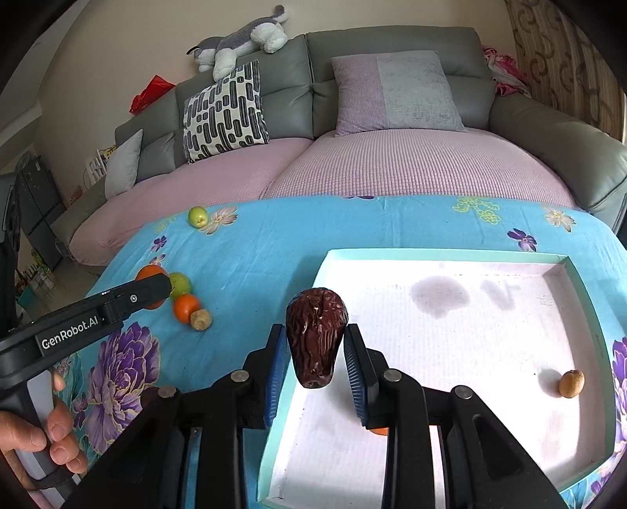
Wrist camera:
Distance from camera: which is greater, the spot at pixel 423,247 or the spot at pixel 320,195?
spot at pixel 320,195

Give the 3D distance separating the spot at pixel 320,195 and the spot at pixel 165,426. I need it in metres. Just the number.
0.392

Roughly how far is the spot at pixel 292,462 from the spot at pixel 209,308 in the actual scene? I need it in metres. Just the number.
0.196

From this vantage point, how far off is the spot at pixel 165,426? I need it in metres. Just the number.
0.048

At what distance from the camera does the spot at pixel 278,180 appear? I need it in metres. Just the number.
0.531

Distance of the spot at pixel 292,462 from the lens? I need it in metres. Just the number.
0.133

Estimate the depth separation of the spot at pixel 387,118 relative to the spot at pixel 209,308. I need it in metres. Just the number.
0.312

